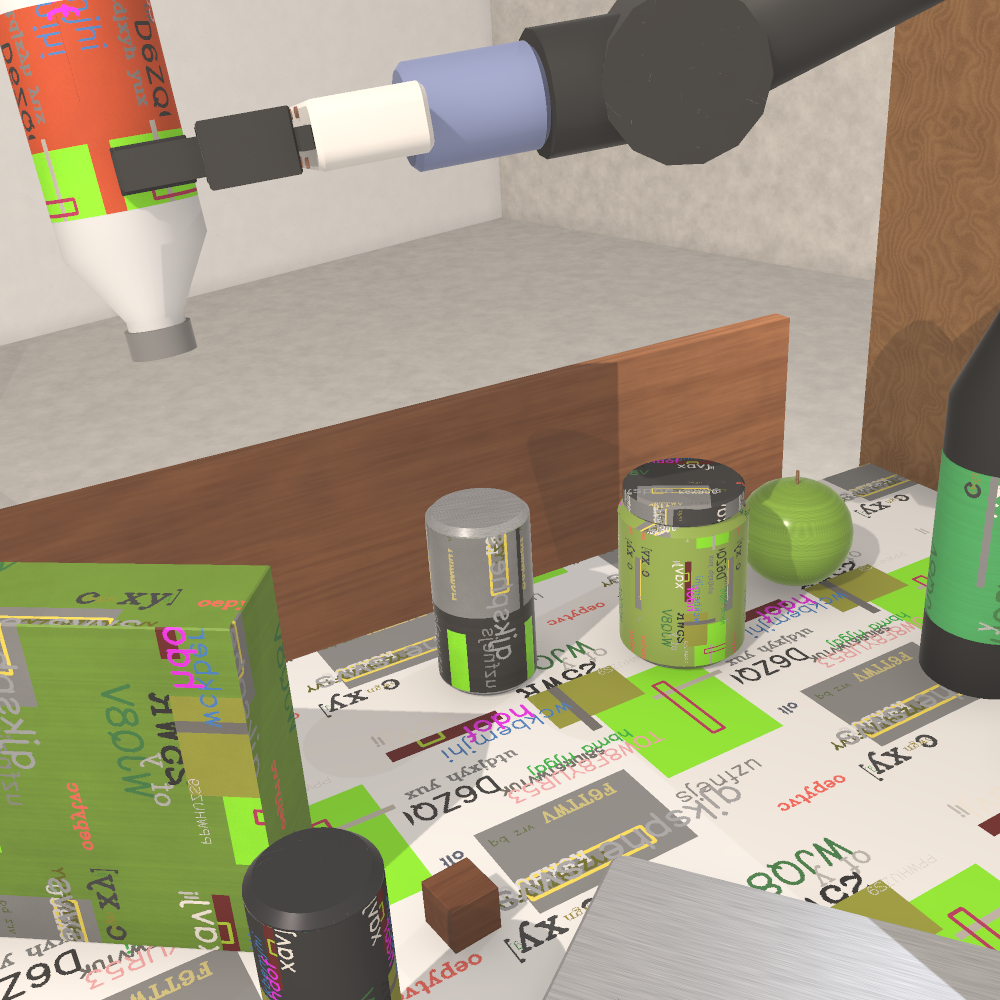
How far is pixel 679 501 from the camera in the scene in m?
0.731

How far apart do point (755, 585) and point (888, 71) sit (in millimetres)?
3169

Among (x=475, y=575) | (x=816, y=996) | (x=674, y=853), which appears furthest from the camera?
(x=475, y=575)

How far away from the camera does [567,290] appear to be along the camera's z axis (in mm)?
3931

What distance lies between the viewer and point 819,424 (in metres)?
2.761

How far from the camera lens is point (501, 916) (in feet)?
1.933

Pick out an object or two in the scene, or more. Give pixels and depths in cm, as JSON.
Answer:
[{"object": "can", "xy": [482, 590], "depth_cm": 72.4}, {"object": "jar", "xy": [683, 562], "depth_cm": 73.6}]

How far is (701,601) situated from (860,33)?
0.357 metres

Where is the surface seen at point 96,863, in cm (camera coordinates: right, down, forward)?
(-19.4, 17.5, 56.3)

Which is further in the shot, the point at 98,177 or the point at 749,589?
the point at 749,589

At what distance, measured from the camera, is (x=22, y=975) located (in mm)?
572

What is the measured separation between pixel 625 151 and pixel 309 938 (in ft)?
14.068

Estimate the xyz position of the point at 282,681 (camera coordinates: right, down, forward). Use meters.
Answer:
(-0.104, 0.087, 0.562)

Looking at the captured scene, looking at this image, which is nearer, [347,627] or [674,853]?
[674,853]

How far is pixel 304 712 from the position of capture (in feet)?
2.484

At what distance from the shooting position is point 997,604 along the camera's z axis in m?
0.700

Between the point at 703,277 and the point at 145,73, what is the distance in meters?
3.640

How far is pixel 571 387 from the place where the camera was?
102.0 cm
